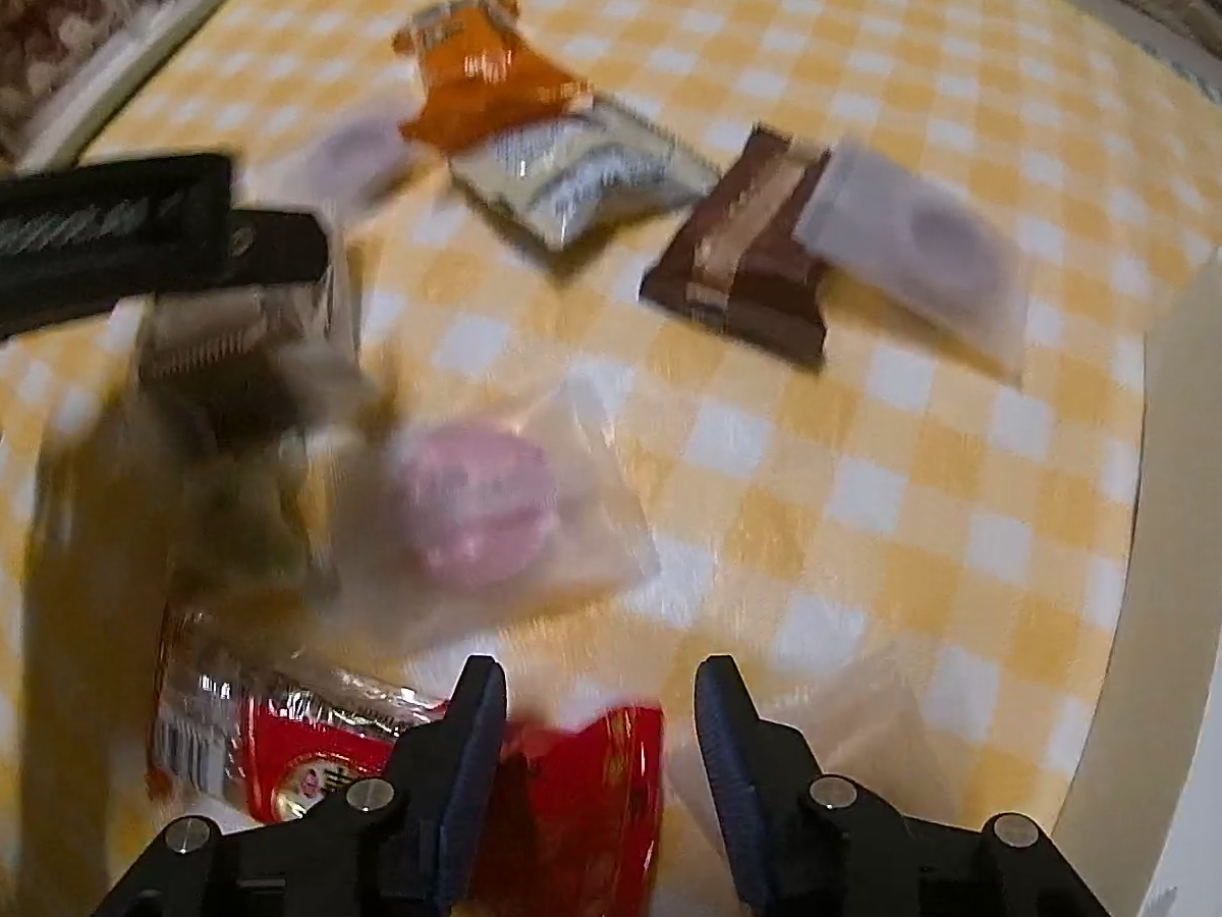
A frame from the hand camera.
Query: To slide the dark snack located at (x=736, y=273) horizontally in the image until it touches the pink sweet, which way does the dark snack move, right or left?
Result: left
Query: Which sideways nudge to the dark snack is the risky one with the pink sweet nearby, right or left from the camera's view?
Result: left
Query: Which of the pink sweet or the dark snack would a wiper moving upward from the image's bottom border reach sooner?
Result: the pink sweet
